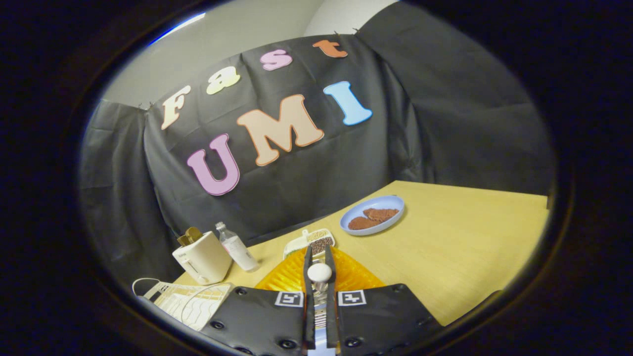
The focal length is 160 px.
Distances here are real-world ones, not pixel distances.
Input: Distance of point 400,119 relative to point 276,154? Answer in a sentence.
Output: The Euclidean distance from point 276,154 to point 400,119 measures 66.7 centimeters.
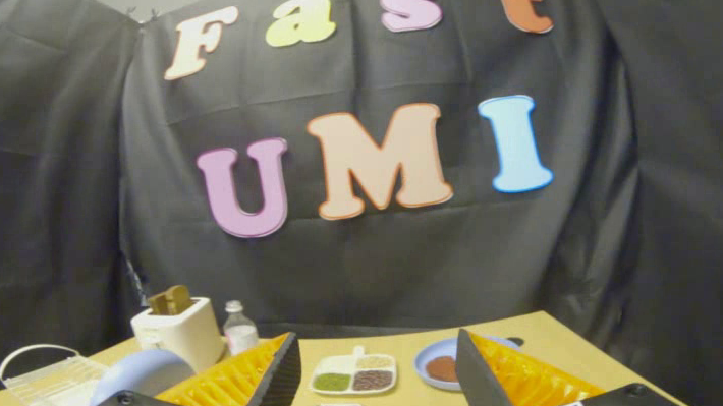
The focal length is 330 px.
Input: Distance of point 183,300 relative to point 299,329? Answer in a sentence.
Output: The Euclidean distance from point 299,329 to point 183,300 measures 39.5 centimeters.
